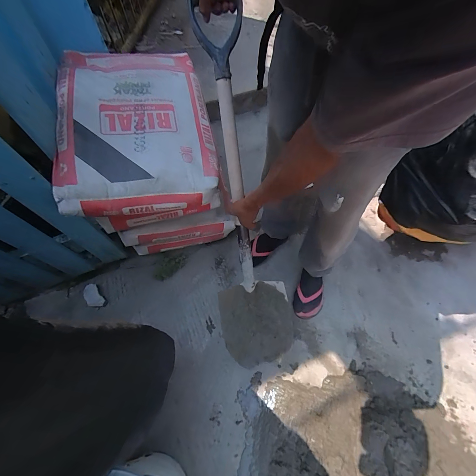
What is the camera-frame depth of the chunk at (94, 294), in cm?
104.7
